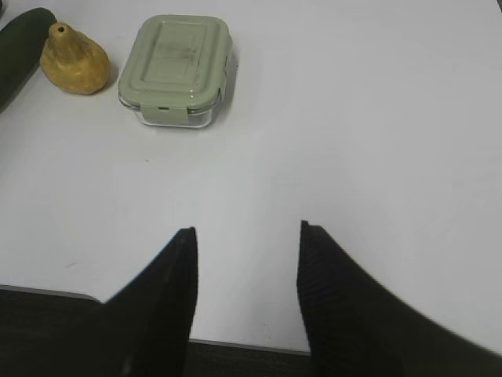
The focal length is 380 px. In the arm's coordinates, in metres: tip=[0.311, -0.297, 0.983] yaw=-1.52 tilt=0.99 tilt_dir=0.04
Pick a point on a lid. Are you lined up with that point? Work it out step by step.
Lid: at (173, 76)
Going straight down, the gripper lands at: (242, 354)
Offset right in the picture ≈ -0.068 m
Offset up in the picture ≈ 0.249 m
Picture right, in the arm's axes = (cos(yaw), sin(yaw)) = (cos(-1.52), sin(-1.52)) = (0.051, -0.999)
Picture up, in the arm's axes = (-sin(yaw), cos(yaw)) = (0.999, 0.051)
Move = offset right * picture right + offset up * picture up = -0.068 * (0.051, -0.999) + 0.249 * (0.999, 0.051) = (0.245, 0.081) m
New position = tip + move = (0.311, -0.297) + (0.245, 0.081) = (0.556, -0.216) m
Length of the move = sqrt(0.245^2 + 0.081^2) = 0.258 m
Lined up (within 0.02 m)? 0.258 >= 0.02, so no
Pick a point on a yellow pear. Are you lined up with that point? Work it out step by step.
Yellow pear: at (74, 62)
Going straight down, the gripper lands at: (242, 354)
Offset right in the picture ≈ -0.178 m
Offset up in the picture ≈ 0.281 m
Picture right, in the arm's axes = (cos(yaw), sin(yaw)) = (cos(-1.52), sin(-1.52)) = (0.051, -0.999)
Picture up, in the arm's axes = (-sin(yaw), cos(yaw)) = (0.999, 0.051)
Move = offset right * picture right + offset up * picture up = -0.178 * (0.051, -0.999) + 0.281 * (0.999, 0.051) = (0.272, 0.192) m
New position = tip + move = (0.311, -0.297) + (0.272, 0.192) = (0.583, -0.105) m
Length of the move = sqrt(0.272^2 + 0.192^2) = 0.333 m
Lined up (within 0.02 m)? 0.333 >= 0.02, so no
